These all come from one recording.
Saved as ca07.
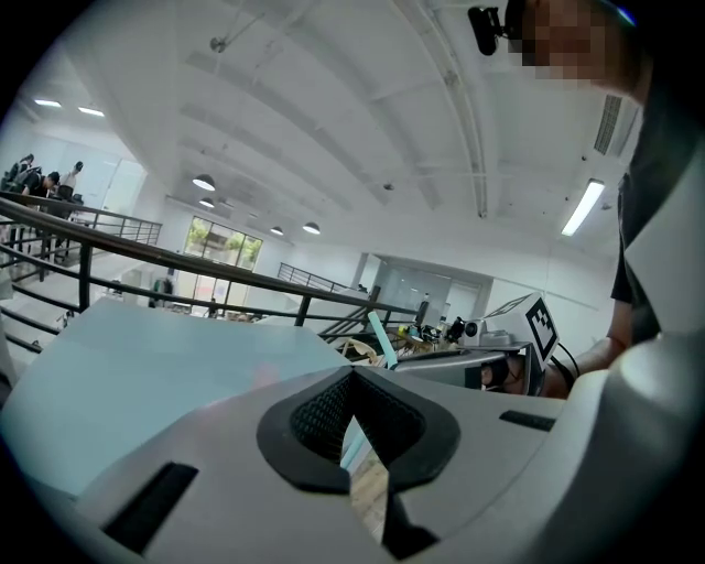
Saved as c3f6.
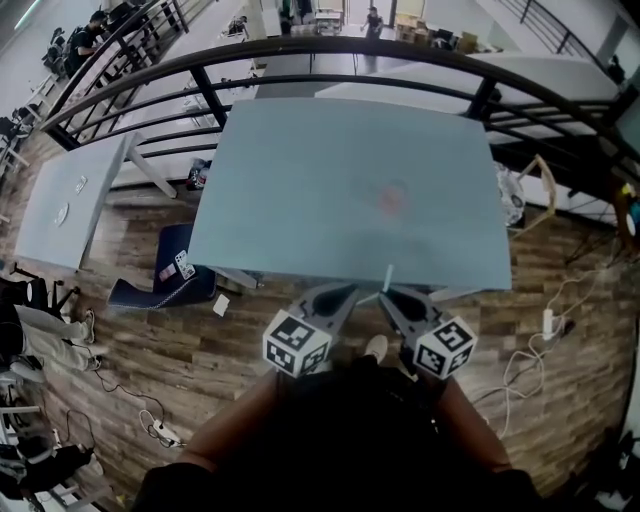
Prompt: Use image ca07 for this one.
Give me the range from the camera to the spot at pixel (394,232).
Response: 445cm.

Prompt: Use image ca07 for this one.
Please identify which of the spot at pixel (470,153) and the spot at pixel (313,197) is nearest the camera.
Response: The spot at pixel (470,153).

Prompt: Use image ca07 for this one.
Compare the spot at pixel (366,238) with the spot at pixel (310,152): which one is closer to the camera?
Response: The spot at pixel (310,152).

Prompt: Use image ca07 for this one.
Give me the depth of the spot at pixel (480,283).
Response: 407cm.

